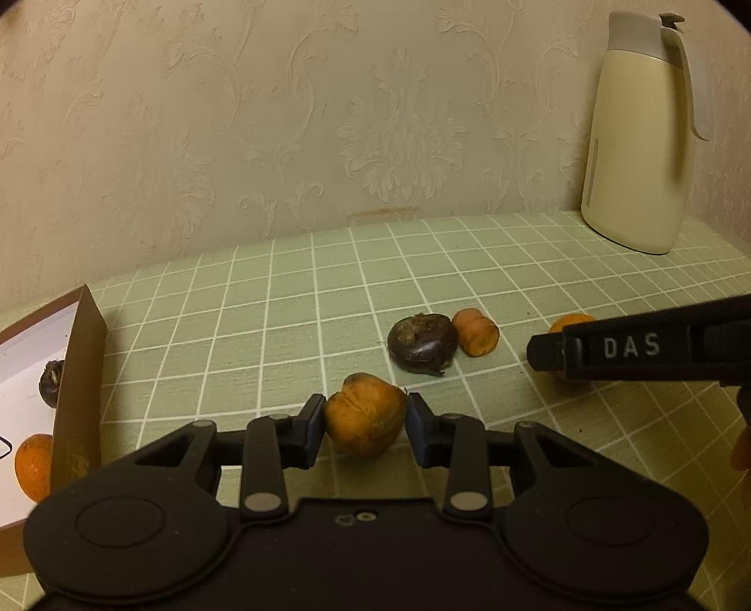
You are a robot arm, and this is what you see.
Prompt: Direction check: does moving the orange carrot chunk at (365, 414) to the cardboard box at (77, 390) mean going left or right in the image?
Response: Left.

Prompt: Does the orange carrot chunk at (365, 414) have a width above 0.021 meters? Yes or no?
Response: Yes.

